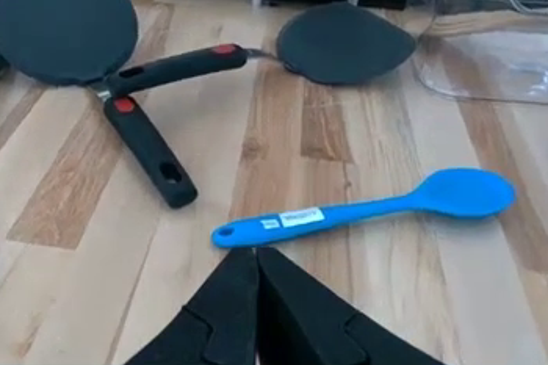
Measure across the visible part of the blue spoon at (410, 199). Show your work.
Real size ≈ 19.1 cm
Opposite edges: (228, 222), (513, 187)
Size in pixels = √((513 − 228)² + (222 − 187)²) = 287 px
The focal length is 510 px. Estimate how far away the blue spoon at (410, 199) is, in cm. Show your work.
Depth = focal length × real size ÷ size in pixels = 510 × 19.1 ÷ 287 = 33.9 cm
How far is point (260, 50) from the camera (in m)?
0.462
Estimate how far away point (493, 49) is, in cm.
49.0
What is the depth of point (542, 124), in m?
0.413
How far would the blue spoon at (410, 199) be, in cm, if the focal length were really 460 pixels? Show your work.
Depth = focal length × real size ÷ size in pixels = 460 × 19.1 ÷ 287 = 30.6 cm
